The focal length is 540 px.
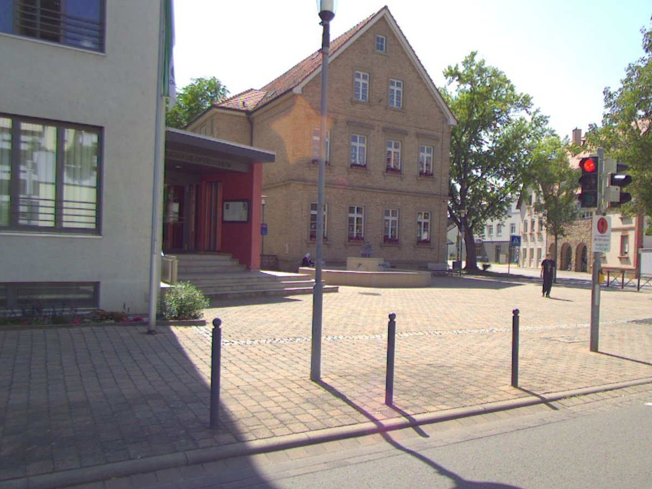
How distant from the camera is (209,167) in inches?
751

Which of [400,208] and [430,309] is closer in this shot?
[430,309]

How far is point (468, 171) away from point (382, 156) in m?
14.5

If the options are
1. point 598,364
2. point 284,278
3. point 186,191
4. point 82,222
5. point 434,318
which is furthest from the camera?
point 186,191

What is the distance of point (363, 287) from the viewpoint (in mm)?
18175

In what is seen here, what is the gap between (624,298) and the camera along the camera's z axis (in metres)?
19.4

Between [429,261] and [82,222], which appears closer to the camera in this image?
[82,222]

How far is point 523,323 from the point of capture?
11244mm

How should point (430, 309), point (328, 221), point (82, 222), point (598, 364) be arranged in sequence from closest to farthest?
point (598, 364)
point (82, 222)
point (430, 309)
point (328, 221)

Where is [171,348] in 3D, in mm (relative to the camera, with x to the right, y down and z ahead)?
(-2113, 1374, 7510)

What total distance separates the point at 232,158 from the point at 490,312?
31.2 ft

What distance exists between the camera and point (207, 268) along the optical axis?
1653cm

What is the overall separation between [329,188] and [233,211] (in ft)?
44.2

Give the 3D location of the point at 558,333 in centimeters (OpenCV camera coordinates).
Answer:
(440, 162, 989)

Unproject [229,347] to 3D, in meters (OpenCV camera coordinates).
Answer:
(-1.36, 1.41, 7.72)

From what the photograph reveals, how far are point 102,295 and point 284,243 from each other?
2007 cm

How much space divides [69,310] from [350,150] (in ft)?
79.7

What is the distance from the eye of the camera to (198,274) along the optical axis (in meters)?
14.2

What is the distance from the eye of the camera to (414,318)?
1117 cm

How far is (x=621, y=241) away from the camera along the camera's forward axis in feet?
146

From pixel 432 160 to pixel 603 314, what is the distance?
22294 mm

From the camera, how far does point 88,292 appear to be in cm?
1077

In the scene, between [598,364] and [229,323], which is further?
[229,323]
